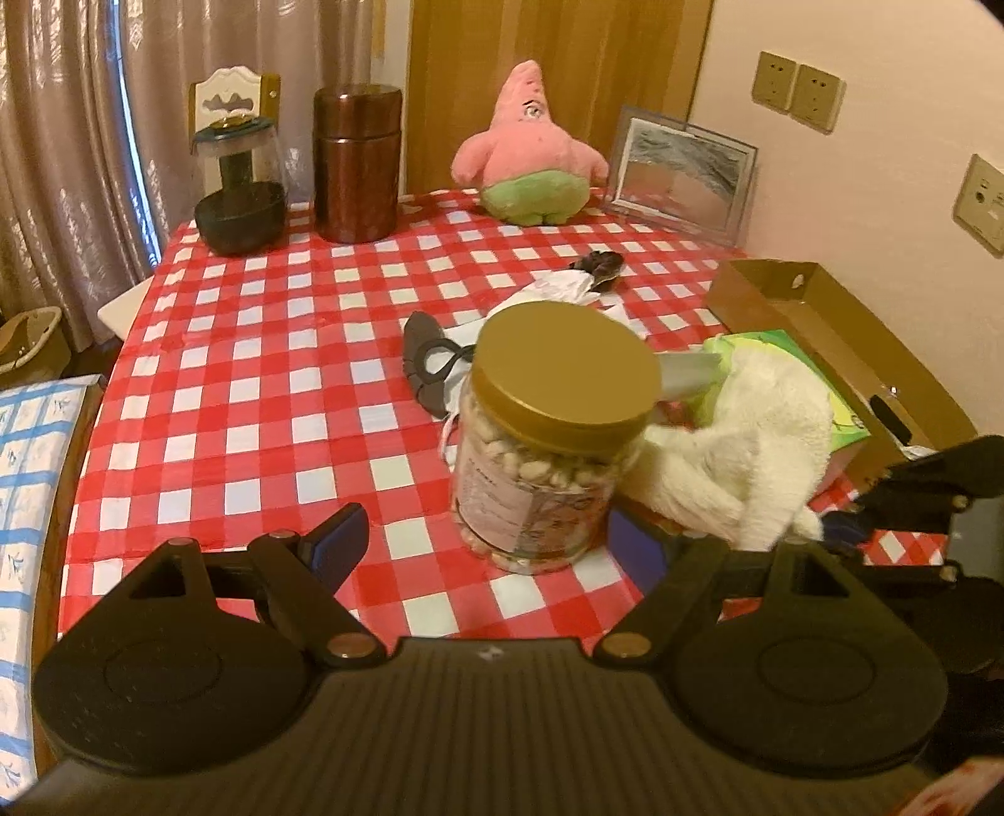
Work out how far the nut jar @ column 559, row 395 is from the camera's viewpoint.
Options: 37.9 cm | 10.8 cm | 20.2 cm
20.2 cm
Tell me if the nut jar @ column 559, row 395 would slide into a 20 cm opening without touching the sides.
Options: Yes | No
Yes
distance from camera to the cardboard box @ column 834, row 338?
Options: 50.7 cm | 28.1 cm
50.7 cm
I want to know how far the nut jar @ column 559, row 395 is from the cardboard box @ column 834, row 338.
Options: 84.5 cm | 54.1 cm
54.1 cm
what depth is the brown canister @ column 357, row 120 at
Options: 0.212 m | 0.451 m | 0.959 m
0.451 m
